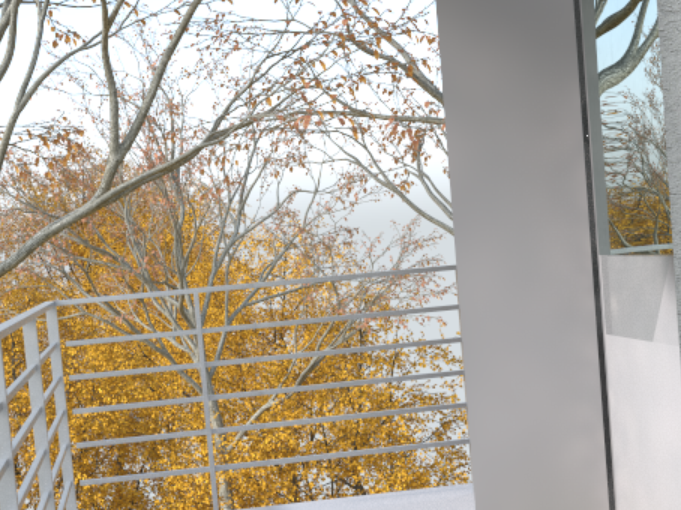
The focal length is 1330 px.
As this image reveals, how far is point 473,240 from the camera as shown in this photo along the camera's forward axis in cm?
441

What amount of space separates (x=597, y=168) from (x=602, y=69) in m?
0.28

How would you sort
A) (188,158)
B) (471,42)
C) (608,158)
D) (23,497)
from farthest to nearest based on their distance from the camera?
(188,158) → (471,42) → (608,158) → (23,497)

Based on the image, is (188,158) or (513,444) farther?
(188,158)

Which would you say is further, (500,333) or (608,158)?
(500,333)

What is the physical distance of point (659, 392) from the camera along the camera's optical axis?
4.04m

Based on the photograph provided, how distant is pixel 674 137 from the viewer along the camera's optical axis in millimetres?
2618

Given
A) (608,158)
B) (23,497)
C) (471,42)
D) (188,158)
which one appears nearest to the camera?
(23,497)

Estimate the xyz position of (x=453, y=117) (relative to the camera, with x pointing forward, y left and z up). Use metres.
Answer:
(4.40, -0.37, 0.45)

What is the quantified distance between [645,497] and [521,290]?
79 centimetres

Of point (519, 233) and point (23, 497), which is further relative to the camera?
point (519, 233)

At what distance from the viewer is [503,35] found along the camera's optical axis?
443 centimetres

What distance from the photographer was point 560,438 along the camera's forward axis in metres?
4.46

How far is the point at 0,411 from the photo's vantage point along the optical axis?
9.96 ft

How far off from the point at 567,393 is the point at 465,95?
105 centimetres

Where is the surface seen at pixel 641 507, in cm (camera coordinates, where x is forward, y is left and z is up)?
(426, -97, -82)

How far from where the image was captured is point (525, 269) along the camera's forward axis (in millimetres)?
4441

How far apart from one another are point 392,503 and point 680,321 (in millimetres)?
2933

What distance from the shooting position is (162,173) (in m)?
16.7

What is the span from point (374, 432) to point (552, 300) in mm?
42587

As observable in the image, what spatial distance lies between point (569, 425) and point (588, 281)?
19.2 inches

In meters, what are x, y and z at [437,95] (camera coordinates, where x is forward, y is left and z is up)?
(19.44, -1.40, 2.30)

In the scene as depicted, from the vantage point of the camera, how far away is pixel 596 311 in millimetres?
4476
